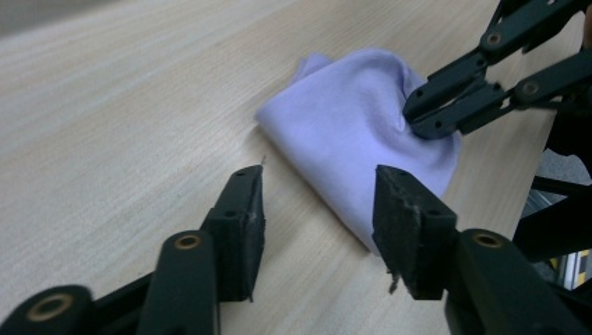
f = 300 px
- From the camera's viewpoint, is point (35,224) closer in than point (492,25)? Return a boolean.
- True
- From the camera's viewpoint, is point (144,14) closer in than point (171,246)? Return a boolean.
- False
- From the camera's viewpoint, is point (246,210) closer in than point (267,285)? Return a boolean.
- True
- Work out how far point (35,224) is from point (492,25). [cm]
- 19.7 centimetres
